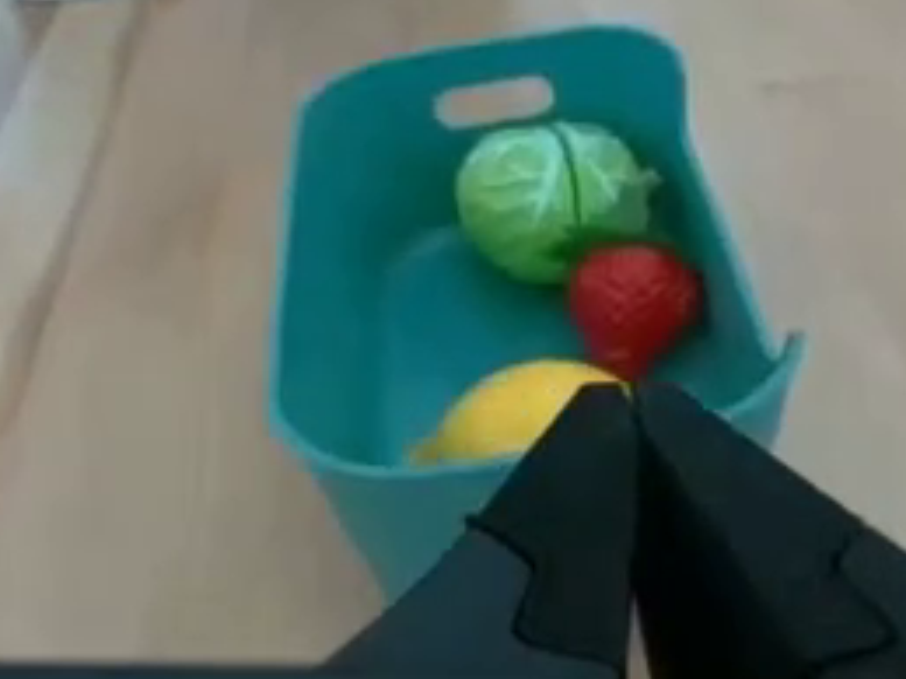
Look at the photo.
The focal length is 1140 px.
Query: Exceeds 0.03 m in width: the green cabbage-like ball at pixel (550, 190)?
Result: yes
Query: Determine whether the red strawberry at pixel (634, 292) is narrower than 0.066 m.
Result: yes
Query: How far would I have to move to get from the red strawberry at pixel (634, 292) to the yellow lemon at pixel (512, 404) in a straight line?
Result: 0.055 m
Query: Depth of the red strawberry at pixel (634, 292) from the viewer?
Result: 0.271 m
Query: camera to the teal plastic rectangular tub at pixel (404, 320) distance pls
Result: 0.314 m
